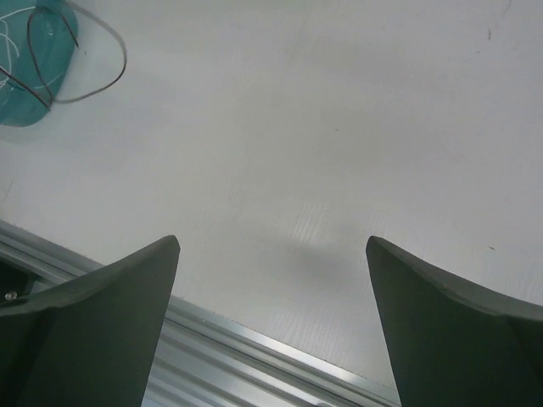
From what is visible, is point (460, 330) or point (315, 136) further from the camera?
point (315, 136)

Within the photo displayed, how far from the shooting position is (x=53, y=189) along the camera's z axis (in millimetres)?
465

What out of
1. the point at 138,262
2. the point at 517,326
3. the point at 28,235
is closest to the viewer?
the point at 517,326

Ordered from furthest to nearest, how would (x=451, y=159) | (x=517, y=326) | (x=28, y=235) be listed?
(x=28, y=235), (x=451, y=159), (x=517, y=326)

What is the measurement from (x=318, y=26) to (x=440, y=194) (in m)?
0.265

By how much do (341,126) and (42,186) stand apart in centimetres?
42.4

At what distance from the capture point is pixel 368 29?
1.399ft

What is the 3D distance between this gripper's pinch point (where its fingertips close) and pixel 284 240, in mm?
251

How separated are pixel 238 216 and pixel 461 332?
35.0 centimetres

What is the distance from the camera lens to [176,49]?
46.3 centimetres

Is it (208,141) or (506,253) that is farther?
(208,141)

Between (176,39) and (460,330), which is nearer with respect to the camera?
(460,330)

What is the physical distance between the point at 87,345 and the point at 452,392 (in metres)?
0.090

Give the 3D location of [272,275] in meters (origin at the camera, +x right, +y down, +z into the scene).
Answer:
(-0.001, 0.088, 0.397)

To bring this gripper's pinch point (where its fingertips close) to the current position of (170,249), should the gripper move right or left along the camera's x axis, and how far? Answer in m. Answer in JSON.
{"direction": "left", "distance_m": 0.043}

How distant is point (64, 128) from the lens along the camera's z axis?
47.3 centimetres

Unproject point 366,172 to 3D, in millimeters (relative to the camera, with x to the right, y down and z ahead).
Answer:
(108, -34, 390)

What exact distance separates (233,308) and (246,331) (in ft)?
0.102

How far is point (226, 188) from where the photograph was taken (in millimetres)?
422

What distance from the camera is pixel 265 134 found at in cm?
42.5

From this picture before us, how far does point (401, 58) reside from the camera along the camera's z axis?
41.5 centimetres

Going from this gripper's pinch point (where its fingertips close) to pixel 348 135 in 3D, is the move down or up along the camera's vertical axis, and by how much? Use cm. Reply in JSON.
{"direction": "up", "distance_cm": 9.9}

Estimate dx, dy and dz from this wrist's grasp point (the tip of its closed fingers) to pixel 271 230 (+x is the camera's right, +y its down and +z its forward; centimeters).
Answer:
(-0.1, 1.7, 25.3)

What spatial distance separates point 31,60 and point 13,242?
252 mm

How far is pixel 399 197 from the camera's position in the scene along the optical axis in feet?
1.236

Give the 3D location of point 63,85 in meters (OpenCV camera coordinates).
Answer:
(-0.310, -0.171, 0.483)

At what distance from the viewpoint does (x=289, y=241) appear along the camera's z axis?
0.396 metres
